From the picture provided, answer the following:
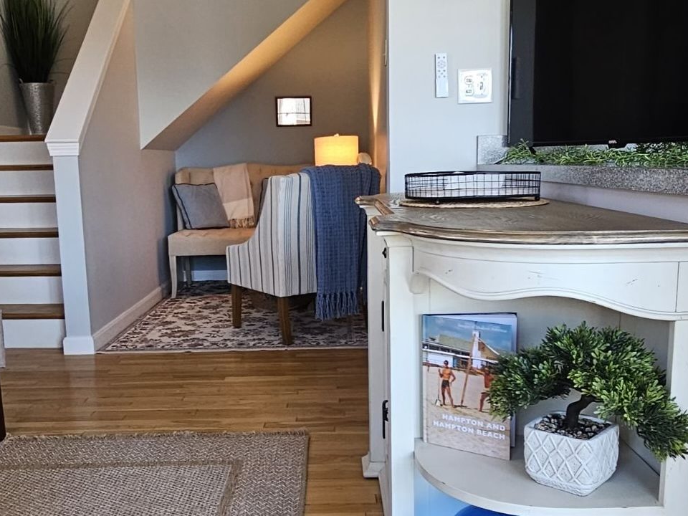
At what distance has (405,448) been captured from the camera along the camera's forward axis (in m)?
1.35

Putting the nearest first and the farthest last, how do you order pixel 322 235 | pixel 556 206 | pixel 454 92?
pixel 556 206
pixel 454 92
pixel 322 235

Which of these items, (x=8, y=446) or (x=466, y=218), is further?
(x=8, y=446)

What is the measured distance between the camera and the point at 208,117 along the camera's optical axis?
16.6 ft

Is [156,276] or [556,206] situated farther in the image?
[156,276]

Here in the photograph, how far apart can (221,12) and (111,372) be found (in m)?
2.43

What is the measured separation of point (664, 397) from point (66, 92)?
3200mm

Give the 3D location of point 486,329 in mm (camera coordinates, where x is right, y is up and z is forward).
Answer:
(284, -142, 1305)

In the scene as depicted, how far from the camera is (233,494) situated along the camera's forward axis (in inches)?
73.6

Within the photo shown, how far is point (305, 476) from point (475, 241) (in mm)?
1227

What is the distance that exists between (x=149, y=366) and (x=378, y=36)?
6.41 feet

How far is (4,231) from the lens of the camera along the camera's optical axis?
3.82m

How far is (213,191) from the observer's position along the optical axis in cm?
506

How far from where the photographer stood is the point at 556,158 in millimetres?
1660

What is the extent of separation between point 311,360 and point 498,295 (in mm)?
2223

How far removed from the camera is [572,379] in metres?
1.06

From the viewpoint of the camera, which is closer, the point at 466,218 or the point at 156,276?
the point at 466,218

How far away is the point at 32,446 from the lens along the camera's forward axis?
2.23 metres

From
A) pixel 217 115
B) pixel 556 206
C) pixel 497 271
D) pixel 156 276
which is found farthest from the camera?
pixel 217 115

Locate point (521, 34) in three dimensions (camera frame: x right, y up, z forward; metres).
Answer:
(0.49, 0.61, 1.80)

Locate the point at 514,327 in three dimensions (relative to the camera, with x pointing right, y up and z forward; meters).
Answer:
(0.34, -0.14, 1.30)

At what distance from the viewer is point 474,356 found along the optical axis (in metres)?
1.30

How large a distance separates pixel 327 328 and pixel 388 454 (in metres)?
2.32
